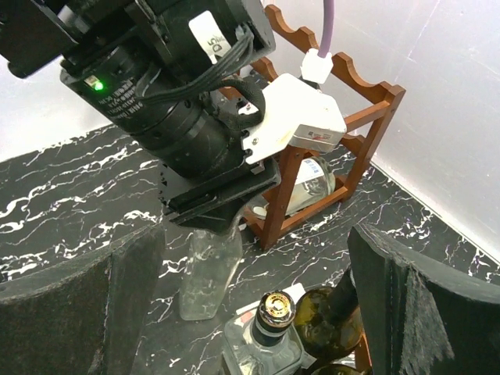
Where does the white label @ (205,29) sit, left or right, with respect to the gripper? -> My answer: left.
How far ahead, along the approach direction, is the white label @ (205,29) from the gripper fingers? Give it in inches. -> Estimated 3.7 inches.
